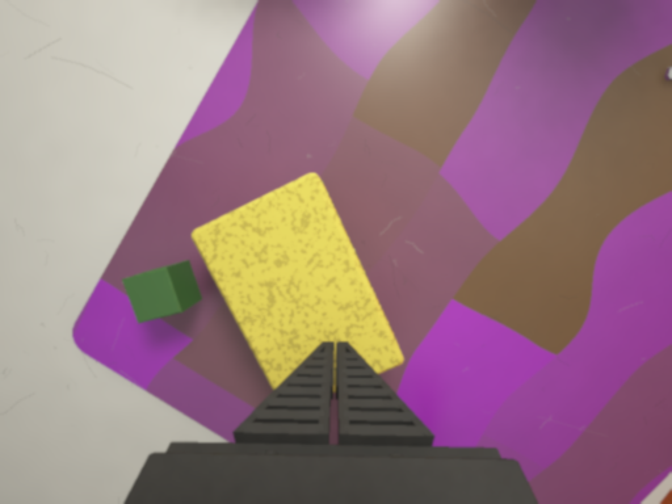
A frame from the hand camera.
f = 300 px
Along the viewing direction, how far away is the surface at (313,311)? Give it in millimetres.
Close to 139 millimeters.

Along the viewing direction, how far away is the cube near (163,292)? Give it in millimetres.
Close to 147 millimeters.

Along the viewing direction, how far away is the surface at (12,306)? Give it in millimetres.
Close to 177 millimeters.

Along the viewing direction, how far away is the sponge near (295,280)? Give it in millimetres.
Close to 137 millimeters.

